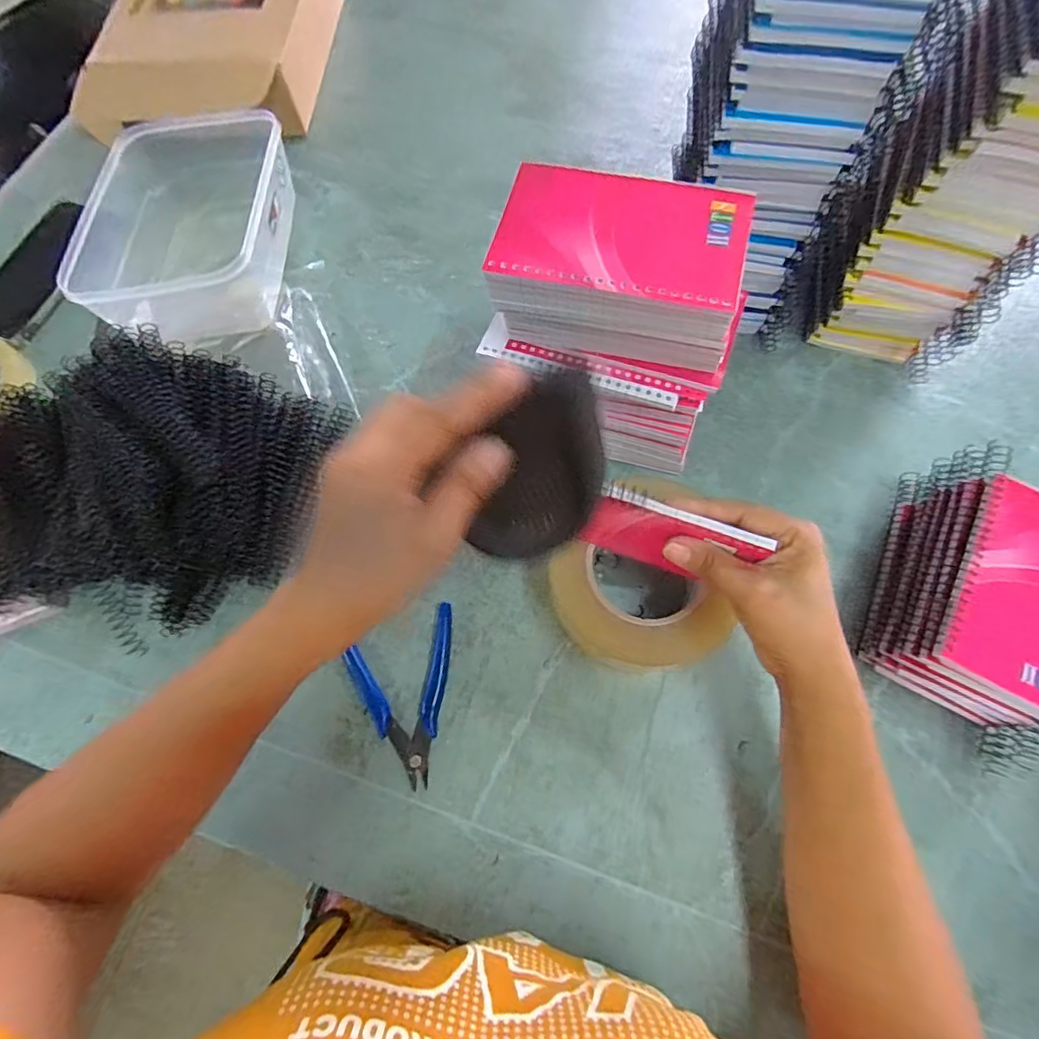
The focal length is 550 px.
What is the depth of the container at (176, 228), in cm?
51.4
